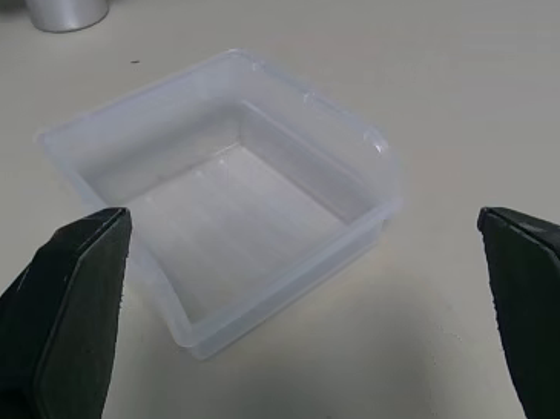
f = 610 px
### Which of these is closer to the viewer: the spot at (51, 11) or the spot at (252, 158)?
spot at (252, 158)

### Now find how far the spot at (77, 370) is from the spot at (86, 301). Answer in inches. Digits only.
0.4

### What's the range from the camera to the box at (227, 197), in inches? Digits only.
10.0

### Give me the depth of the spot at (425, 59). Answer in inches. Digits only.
12.9

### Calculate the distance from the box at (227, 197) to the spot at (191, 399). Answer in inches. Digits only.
3.5

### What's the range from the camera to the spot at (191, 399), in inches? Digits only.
7.6

